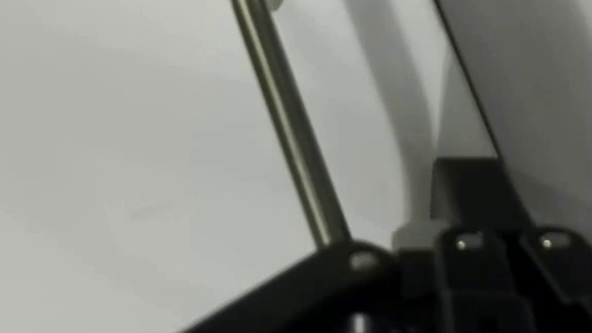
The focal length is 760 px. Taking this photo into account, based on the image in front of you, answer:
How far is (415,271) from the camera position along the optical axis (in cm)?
12.7

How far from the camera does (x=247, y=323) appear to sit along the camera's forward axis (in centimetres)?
10.6

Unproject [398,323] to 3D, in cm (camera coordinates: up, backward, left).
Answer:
(-2.5, -12.3, -1.7)

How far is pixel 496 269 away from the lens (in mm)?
118

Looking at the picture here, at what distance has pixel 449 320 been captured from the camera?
9.9cm

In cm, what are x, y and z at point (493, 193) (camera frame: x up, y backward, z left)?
(-0.5, -14.7, -3.9)

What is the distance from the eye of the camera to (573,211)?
0.693ft

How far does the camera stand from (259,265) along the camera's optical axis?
19.1 cm

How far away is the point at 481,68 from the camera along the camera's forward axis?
0.726ft

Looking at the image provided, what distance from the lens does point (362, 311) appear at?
0.381 feet

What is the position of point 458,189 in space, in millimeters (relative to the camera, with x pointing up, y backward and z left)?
(-4, -149, -32)

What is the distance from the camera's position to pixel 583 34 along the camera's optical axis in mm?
212

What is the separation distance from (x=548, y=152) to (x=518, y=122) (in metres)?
0.01
